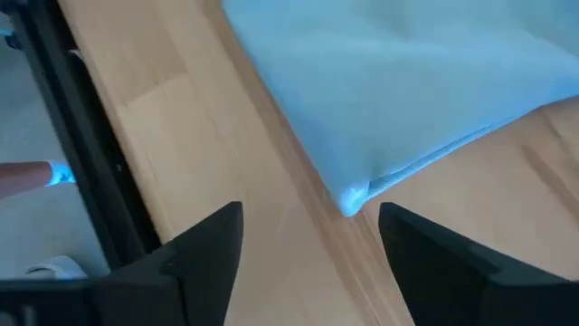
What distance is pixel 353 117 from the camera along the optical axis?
138mm

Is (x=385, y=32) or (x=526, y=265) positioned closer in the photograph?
(x=526, y=265)

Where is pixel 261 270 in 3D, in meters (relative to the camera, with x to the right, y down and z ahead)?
(-0.013, 0.051, 0.140)

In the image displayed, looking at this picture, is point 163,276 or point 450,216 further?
point 450,216

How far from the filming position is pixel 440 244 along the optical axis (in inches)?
2.84

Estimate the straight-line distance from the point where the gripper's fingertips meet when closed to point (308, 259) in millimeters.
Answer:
40

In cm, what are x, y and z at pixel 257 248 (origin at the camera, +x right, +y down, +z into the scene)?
(-1.4, 4.1, 14.1)

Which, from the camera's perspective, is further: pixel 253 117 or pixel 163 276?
pixel 253 117

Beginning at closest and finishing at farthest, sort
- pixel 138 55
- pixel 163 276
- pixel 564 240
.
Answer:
1. pixel 163 276
2. pixel 564 240
3. pixel 138 55

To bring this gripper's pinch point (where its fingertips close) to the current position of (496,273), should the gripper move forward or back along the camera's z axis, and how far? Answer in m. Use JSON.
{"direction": "back", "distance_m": 0.050}

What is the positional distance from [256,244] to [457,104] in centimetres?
11.4

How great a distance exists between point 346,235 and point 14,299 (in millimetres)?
121

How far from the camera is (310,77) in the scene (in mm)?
143

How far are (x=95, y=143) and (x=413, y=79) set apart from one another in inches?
6.47

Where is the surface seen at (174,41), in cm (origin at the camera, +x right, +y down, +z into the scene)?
(-6.2, -6.7, 15.9)

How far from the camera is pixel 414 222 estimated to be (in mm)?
86

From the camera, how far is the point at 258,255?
0.463 ft

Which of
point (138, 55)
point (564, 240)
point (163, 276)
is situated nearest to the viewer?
point (163, 276)

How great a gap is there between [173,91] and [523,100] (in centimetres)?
17.0

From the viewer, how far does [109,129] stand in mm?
160

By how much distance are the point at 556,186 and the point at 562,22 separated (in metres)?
0.077

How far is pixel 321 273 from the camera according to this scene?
0.450ft

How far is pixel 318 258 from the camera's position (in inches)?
5.43

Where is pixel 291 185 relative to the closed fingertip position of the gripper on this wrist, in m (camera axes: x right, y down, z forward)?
(-0.008, -0.008, 0.034)

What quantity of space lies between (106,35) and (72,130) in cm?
5.7

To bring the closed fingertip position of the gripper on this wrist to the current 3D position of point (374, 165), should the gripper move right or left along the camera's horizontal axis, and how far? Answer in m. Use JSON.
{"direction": "right", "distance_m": 0.028}

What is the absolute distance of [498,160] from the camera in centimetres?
13.5
